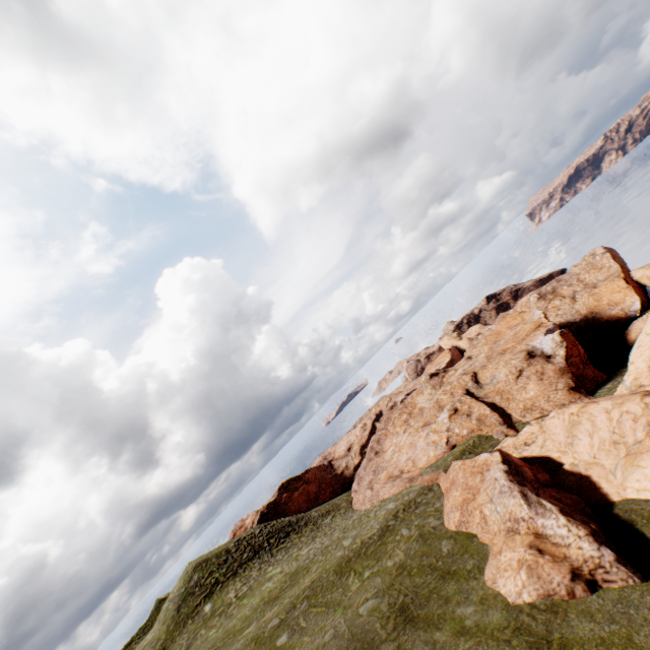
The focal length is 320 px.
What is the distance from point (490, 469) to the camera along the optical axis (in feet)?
72.7

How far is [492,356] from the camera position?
158 feet

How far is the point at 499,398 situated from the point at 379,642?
3019cm

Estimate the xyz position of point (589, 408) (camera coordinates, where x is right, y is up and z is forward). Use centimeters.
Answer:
(1632, -517, 2005)

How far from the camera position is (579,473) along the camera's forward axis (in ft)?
59.3

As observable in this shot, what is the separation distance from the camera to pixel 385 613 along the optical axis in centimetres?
1565

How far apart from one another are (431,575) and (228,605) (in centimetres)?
2667

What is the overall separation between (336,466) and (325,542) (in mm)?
39786

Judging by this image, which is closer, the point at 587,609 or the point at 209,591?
the point at 587,609

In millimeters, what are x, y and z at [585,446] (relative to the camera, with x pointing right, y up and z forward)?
(15330, -7142, 19125)

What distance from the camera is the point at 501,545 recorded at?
16.2 m

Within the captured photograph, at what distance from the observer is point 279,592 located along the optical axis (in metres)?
26.4

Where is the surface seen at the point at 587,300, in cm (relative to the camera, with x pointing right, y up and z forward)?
(4259, 404, 5272)

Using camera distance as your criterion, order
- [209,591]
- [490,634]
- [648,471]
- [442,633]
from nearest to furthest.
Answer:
[490,634]
[442,633]
[648,471]
[209,591]

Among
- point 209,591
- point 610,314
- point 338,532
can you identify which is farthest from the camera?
point 610,314

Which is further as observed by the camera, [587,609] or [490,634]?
[490,634]

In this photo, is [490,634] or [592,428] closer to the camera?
[490,634]

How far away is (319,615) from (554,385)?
1102 inches

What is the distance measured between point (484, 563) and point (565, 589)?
464 centimetres

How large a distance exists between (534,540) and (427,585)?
603 centimetres

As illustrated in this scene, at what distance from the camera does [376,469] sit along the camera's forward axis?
45281 millimetres

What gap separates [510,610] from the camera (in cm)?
1239

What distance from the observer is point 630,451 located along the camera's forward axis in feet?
53.0
